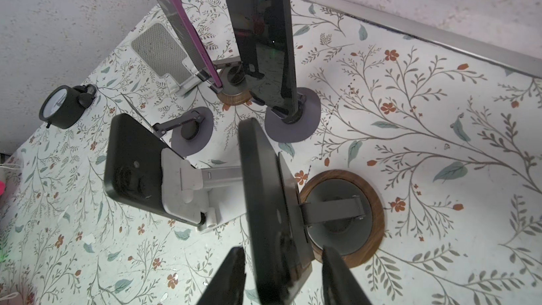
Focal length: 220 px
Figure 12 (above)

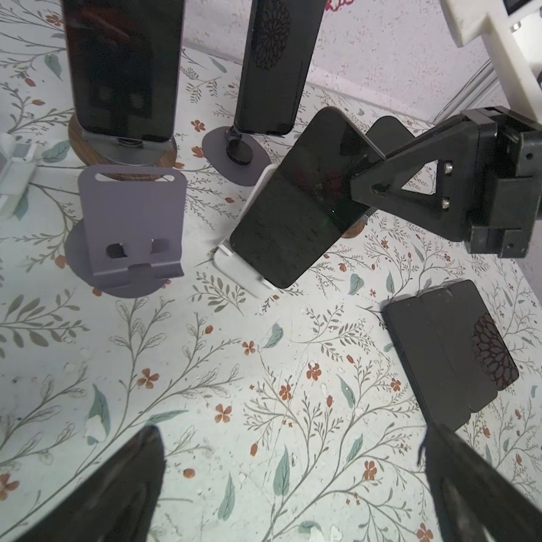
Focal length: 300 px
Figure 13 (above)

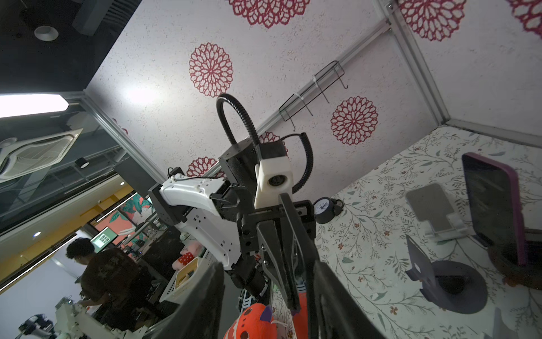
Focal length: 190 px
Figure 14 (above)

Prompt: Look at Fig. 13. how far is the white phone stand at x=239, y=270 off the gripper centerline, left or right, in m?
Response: 0.053 m left

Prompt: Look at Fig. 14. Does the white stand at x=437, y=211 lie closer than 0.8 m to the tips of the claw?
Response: yes

